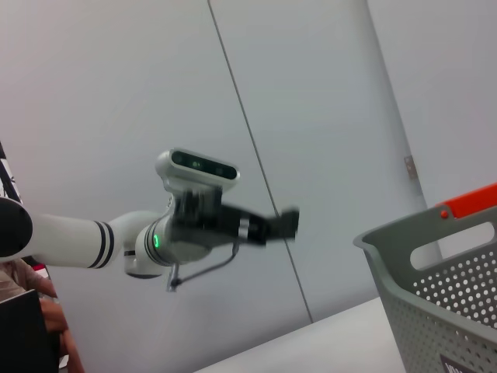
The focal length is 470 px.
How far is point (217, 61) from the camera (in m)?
0.796
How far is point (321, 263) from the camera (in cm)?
86.0
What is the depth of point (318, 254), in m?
0.858
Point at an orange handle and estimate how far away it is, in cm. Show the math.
Location: (478, 200)
Edges: (468, 192), (475, 212)
Apparent size = √((475 − 468)² + (212 − 192)²) = 21 px
Actual size ≈ 2.4 cm
Distance from the camera = focal length × actual size ÷ apparent size = 470 × 2.4 ÷ 21 = 53.7 cm
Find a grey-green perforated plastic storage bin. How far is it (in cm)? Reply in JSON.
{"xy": [461, 318], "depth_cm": 33.0}
